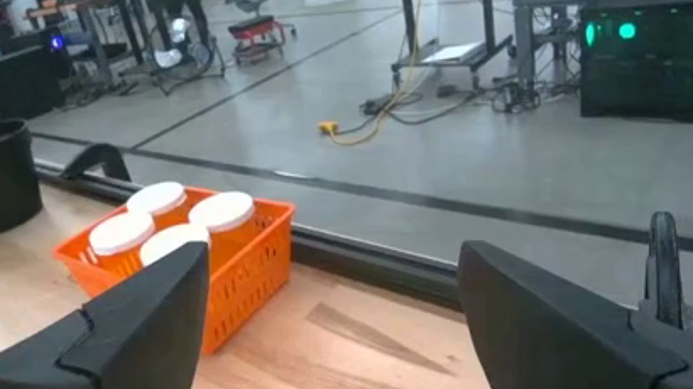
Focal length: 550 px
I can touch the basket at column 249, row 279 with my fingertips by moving 3.2 cm to the left, 13.6 cm down and 21.1 cm forward.
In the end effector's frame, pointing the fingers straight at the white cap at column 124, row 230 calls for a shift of 12.1 cm to the left and 11.9 cm down.
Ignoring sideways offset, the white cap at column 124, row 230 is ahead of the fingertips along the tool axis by 24.6 cm.
